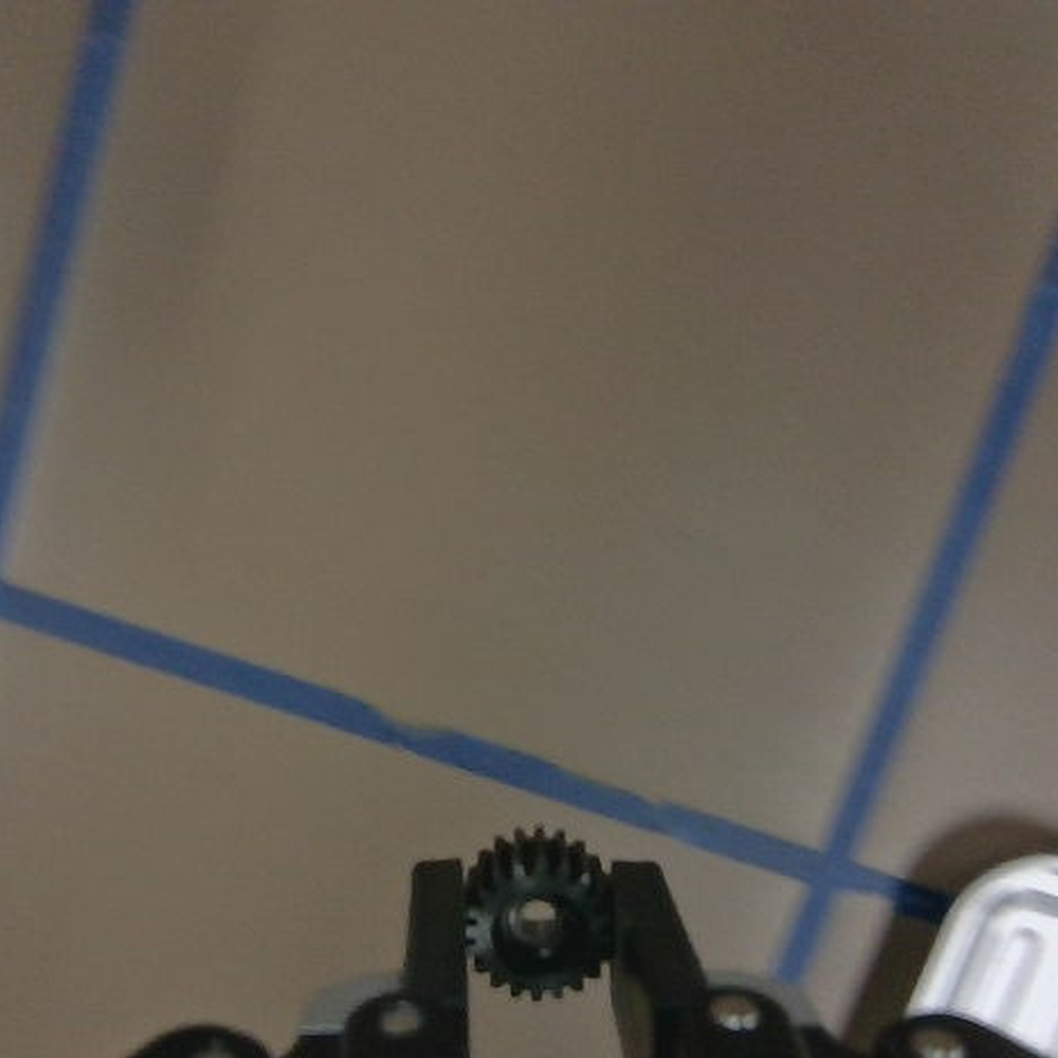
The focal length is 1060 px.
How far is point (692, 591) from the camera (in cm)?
27.8
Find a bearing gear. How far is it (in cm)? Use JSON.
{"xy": [536, 894], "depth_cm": 14.8}
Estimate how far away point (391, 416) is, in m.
0.267
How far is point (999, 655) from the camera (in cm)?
28.5
